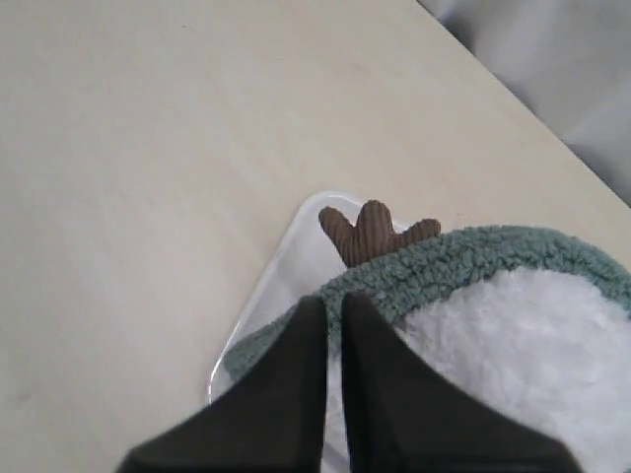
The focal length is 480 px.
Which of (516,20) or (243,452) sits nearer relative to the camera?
(243,452)

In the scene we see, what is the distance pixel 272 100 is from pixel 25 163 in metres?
0.203

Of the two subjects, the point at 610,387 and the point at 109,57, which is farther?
the point at 109,57

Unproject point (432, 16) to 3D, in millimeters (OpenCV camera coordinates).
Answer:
(126, -216, 525)

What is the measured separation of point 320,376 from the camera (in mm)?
86

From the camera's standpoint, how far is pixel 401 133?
450mm

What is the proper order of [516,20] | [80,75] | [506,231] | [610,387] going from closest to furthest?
[610,387] → [506,231] → [80,75] → [516,20]

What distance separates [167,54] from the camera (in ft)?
1.429

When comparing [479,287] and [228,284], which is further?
[228,284]

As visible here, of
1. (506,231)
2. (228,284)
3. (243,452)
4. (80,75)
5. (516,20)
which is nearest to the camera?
(243,452)

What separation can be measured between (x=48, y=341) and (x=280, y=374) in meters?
0.296

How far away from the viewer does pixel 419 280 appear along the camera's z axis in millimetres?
214

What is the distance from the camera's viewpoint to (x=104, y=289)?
34.0 cm

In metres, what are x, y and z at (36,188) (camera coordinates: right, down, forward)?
(-0.204, -0.021, 0.360)

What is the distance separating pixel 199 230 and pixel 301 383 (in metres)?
0.309

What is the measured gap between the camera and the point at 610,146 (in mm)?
452

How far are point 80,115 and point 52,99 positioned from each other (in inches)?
1.04

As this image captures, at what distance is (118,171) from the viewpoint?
379 mm

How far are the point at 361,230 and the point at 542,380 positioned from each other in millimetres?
104

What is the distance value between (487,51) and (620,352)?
0.385m

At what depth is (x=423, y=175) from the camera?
1.426 feet

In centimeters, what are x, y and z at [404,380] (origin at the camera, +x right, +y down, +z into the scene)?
(1.4, 2.6, 7.6)

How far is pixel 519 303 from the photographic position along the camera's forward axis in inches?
7.41
